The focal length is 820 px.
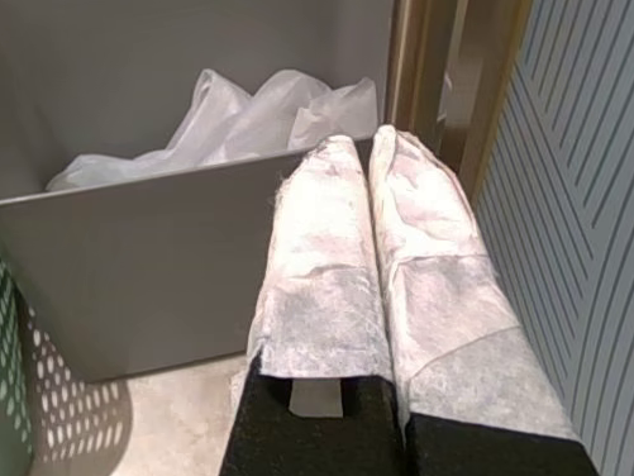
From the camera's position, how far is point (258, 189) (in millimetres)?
585

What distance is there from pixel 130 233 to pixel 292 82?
0.281 m

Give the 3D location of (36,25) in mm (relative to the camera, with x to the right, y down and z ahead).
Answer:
(-254, -191, 716)

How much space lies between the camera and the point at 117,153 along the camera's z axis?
33.87 inches

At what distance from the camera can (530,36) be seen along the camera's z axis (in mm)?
380

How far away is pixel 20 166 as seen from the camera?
715mm

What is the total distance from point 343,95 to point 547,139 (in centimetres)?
30.2

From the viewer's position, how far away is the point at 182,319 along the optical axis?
2.334 ft

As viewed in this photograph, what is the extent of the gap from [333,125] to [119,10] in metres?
0.233

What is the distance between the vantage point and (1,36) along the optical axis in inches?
27.96

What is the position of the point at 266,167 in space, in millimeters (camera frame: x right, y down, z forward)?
(-36, -49, 564)

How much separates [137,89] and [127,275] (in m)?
0.246

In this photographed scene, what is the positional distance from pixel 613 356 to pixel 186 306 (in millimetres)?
425

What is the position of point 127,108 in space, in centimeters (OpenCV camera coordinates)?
(-19.4, -13.2, 81.5)

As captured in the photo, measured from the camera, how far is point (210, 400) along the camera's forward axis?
30.51 inches

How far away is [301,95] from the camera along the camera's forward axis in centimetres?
80.0

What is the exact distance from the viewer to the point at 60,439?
75.0cm

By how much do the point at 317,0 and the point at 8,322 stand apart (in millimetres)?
403
